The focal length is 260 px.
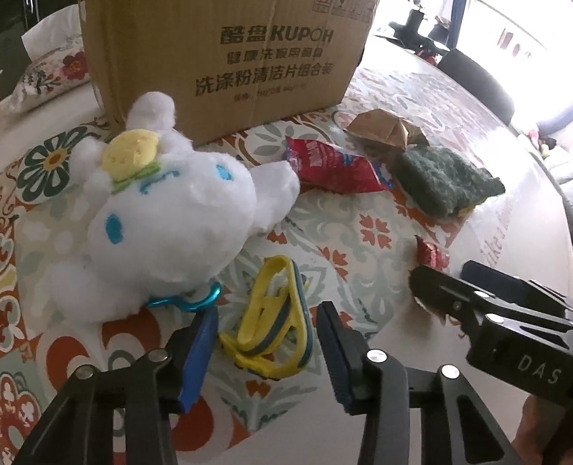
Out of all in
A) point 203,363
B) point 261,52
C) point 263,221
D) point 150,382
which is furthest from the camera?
point 261,52

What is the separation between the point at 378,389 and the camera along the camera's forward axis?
6.2 centimetres

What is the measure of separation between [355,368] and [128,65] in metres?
0.167

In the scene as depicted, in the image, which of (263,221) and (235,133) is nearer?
(263,221)

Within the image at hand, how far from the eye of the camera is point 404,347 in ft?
0.438

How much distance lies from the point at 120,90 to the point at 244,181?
0.292 ft

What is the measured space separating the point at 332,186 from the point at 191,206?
0.112 metres

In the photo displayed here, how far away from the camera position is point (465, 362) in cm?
13.5

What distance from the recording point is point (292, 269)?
0.124m

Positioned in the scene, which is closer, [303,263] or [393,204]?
[303,263]

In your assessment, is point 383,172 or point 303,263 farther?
point 383,172

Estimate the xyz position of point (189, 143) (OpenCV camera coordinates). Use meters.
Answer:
(-0.046, -0.043, 0.112)

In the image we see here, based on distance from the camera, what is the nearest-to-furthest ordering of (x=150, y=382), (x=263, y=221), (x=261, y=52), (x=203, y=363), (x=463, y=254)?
1. (x=150, y=382)
2. (x=203, y=363)
3. (x=263, y=221)
4. (x=261, y=52)
5. (x=463, y=254)

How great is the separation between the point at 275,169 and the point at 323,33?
0.132m

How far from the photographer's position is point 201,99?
0.485ft

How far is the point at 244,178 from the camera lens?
0.365 ft

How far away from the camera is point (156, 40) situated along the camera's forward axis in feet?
0.305

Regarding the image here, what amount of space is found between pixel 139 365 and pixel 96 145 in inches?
3.70

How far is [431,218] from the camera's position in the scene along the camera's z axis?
0.200 meters

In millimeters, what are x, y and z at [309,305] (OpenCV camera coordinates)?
(13, 40, 137)

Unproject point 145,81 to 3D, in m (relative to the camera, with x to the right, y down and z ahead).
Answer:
(-0.075, -0.085, 0.109)

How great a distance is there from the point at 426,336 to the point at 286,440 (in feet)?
0.349

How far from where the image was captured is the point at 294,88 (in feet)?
0.647
